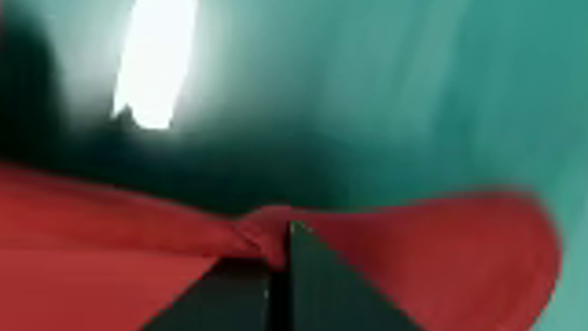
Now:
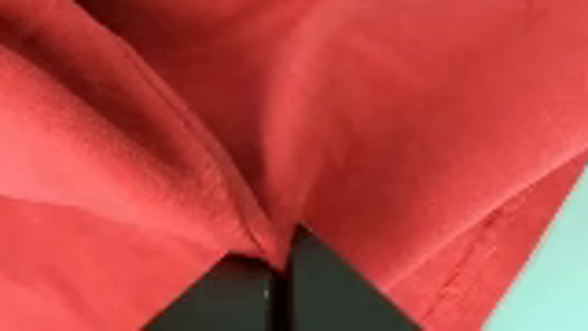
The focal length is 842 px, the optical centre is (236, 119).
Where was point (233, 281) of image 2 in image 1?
on the gripper
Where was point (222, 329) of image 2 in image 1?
on the gripper
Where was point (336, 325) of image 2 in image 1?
on the gripper
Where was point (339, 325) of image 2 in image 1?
on the gripper
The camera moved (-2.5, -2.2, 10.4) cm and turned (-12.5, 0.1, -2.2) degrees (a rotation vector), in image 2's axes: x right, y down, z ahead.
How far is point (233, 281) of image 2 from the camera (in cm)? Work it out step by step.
Same point in image 1: it moves with the camera, so can't triangulate
Estimated depth ≈ 13.5 cm
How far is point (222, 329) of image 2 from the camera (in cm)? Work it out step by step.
Same point in image 1: it moves with the camera, so can't triangulate
Estimated depth ≈ 11.7 cm
